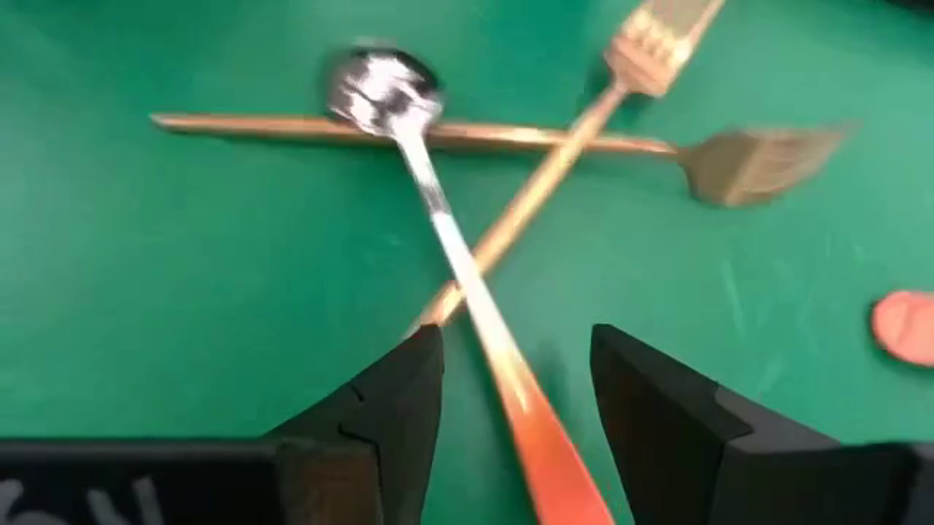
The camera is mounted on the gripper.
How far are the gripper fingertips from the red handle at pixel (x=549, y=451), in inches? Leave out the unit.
0.9

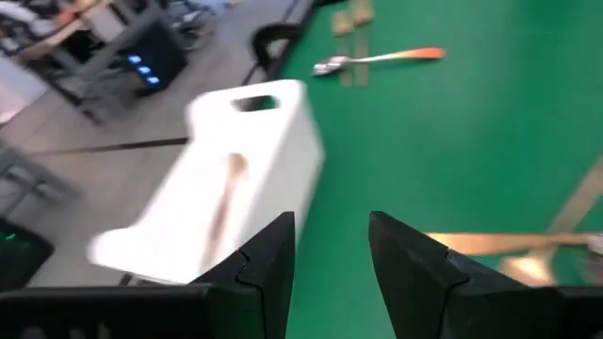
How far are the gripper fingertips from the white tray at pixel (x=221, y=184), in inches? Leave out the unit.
10.0

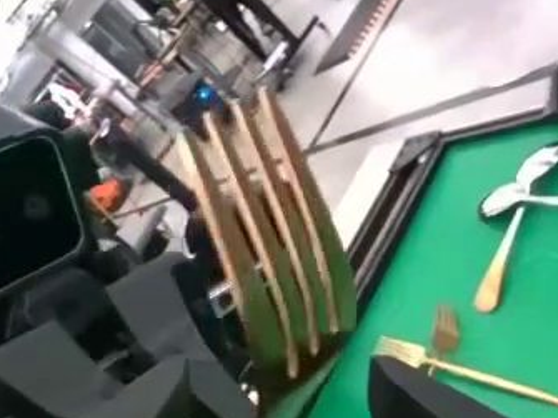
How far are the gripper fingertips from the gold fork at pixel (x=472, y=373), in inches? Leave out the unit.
16.2

